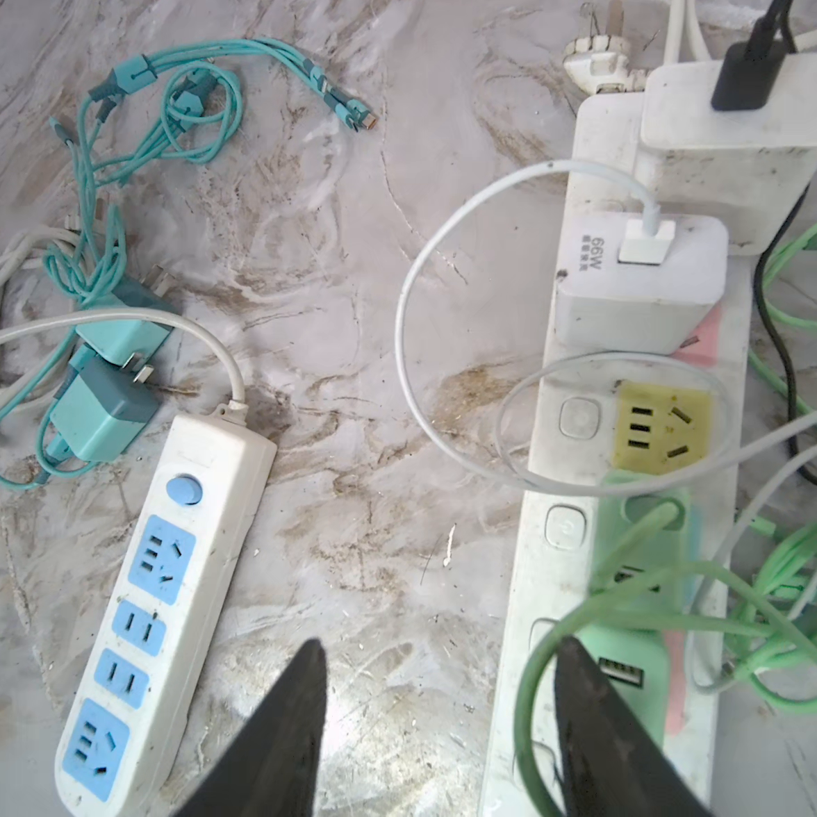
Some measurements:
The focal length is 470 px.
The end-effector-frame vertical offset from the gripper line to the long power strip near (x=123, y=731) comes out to 148 millimeters down.
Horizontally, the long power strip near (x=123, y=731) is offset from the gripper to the left.
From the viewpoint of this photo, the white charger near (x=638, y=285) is 146 millimeters away.
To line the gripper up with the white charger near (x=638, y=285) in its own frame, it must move 52 millimeters up.
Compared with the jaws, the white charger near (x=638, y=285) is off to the right.
